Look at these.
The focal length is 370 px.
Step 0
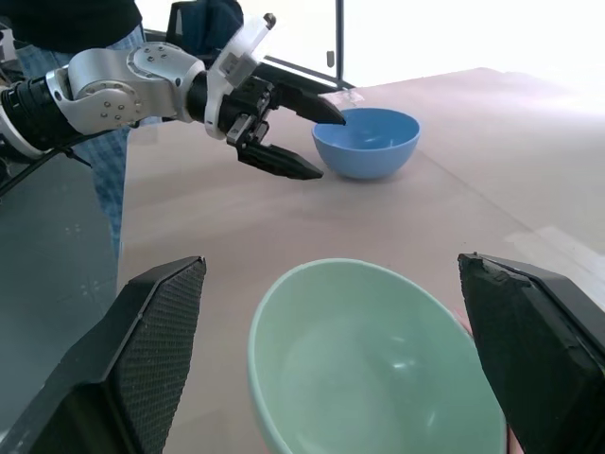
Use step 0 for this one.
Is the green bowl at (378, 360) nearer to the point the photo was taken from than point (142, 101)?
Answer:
Yes.
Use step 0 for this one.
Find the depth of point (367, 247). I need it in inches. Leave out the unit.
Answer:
14.1
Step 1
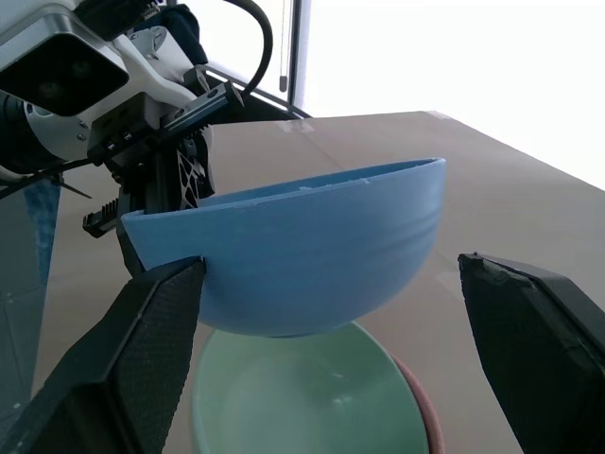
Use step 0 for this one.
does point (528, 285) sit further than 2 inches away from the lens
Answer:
Yes.
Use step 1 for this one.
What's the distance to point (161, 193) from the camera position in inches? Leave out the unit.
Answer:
6.9
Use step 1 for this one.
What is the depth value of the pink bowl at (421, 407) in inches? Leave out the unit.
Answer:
9.0
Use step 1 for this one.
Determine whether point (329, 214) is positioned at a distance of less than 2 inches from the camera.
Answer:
No.
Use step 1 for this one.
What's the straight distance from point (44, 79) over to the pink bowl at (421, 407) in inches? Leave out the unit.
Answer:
10.1
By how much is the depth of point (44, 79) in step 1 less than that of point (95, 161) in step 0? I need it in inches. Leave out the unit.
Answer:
28.5
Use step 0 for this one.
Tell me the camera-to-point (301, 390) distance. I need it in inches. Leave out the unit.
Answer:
8.4
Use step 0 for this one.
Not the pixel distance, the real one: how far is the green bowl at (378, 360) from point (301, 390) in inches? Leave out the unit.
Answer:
2.0
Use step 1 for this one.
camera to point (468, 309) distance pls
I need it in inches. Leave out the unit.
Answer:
3.9
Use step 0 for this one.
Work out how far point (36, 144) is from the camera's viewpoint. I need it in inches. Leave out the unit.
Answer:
13.2
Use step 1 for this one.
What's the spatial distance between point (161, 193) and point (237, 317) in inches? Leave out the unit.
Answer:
3.5
